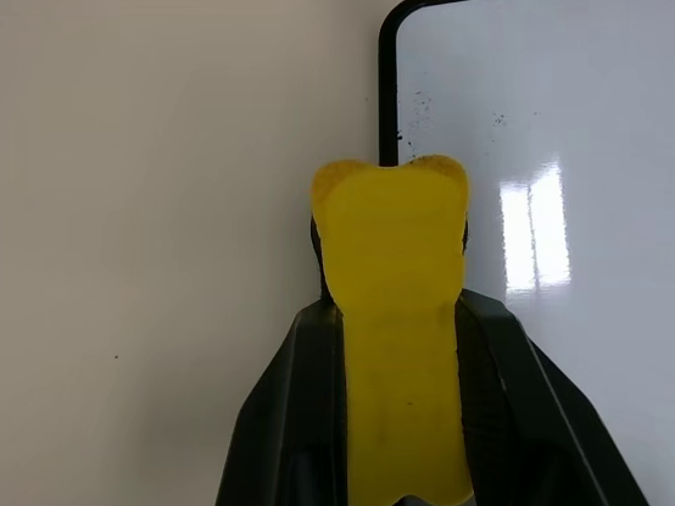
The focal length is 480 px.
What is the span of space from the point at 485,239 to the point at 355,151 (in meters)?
0.04

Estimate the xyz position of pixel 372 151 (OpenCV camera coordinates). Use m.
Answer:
(0.009, -0.026, 0.123)

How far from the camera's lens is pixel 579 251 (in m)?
0.11

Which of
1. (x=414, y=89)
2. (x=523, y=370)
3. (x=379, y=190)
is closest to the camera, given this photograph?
(x=523, y=370)

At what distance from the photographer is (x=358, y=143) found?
4.85 inches

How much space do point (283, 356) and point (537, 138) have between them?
0.08m

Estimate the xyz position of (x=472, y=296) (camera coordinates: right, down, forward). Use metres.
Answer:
(0.025, 0.008, 0.088)

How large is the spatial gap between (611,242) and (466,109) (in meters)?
0.05

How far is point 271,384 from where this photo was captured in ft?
0.23

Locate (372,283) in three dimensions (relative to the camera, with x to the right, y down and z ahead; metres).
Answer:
(0.006, 0.006, 0.087)

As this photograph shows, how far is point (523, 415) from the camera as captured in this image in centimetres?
6.2

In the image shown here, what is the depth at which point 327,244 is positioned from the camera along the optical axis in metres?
0.09

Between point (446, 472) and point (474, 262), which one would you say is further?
point (474, 262)

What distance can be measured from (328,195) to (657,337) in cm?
7.6

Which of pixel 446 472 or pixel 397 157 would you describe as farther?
pixel 397 157

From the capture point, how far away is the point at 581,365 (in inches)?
3.99

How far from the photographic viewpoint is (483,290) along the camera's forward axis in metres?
0.11

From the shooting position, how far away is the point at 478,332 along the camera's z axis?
7.6 centimetres

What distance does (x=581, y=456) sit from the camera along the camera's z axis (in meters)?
0.06

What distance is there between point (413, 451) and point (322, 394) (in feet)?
0.08

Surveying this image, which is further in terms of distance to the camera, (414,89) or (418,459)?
(414,89)

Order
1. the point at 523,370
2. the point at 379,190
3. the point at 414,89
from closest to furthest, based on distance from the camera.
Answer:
1. the point at 523,370
2. the point at 379,190
3. the point at 414,89
